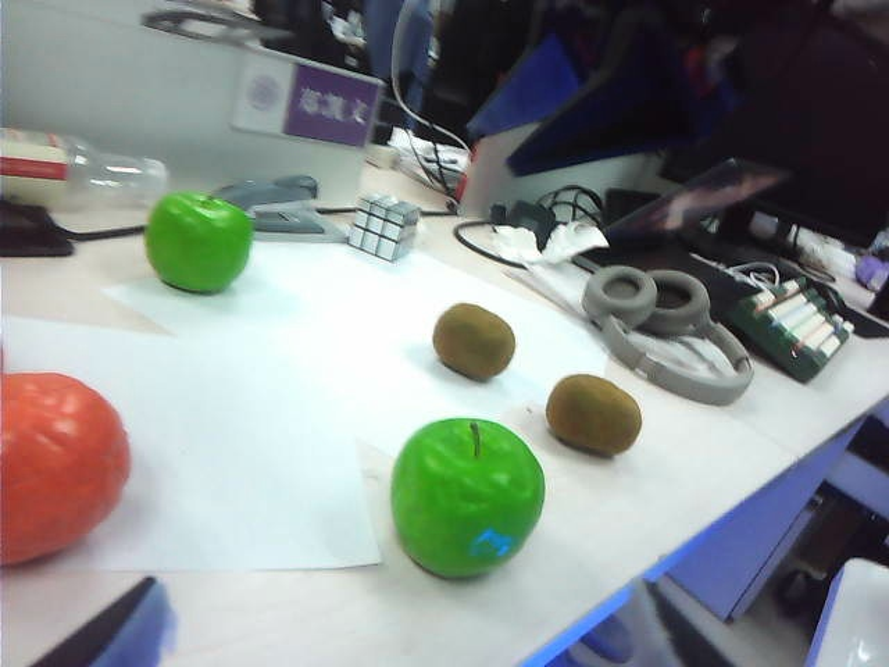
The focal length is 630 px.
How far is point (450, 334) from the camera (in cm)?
51.0
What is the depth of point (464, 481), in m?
0.298
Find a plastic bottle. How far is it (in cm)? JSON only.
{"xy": [57, 173], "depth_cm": 54.6}
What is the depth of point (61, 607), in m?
0.253
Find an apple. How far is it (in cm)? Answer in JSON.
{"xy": [467, 480], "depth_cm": 29.9}
